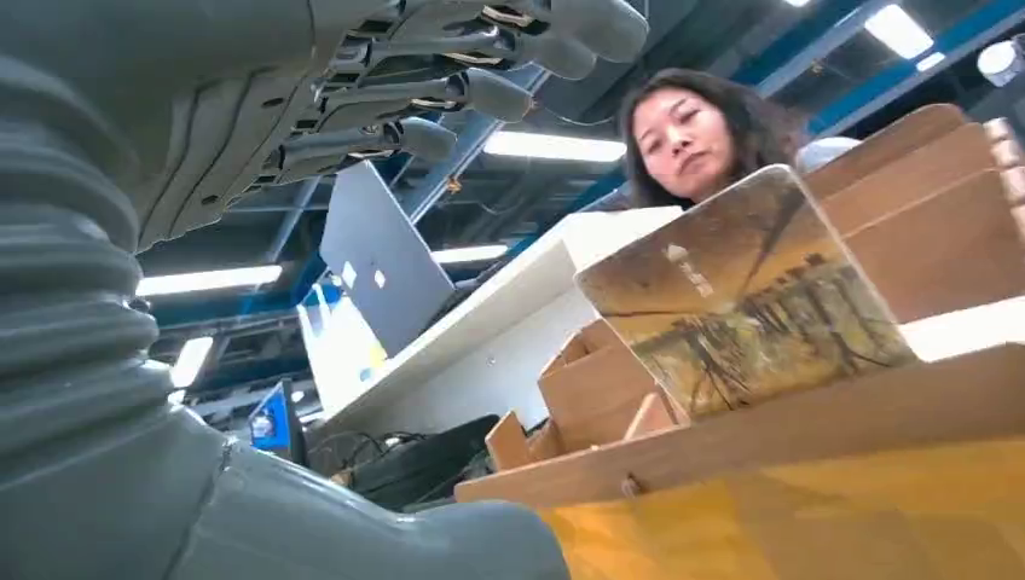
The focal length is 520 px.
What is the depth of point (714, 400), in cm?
12.7
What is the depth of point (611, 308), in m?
0.12
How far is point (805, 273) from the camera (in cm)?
10.0
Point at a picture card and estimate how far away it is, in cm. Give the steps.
Location: (736, 297)
Edges: (649, 372), (851, 255)
Apparent span = sqrt((851 - 649)^2 + (372 - 255)^2) = 233 px
Real span: about 5.2 cm
Depth = focal length * real span / apparent span = 520 * 5.2 / 233 = 11.6 cm
